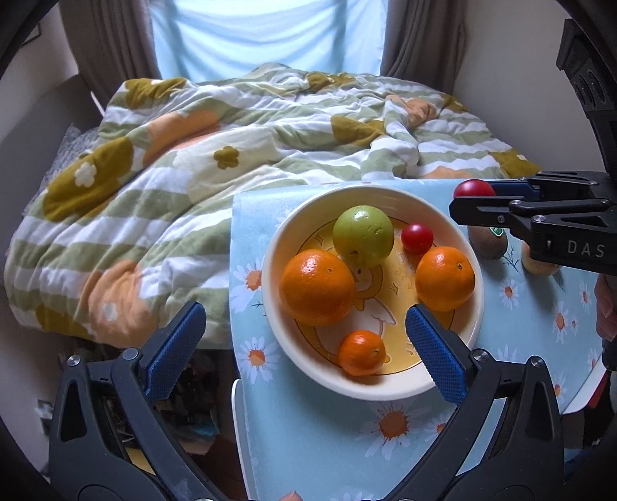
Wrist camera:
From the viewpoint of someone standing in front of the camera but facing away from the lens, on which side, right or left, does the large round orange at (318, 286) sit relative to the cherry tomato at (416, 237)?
Left
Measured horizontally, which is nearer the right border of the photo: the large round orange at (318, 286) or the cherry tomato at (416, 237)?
The cherry tomato
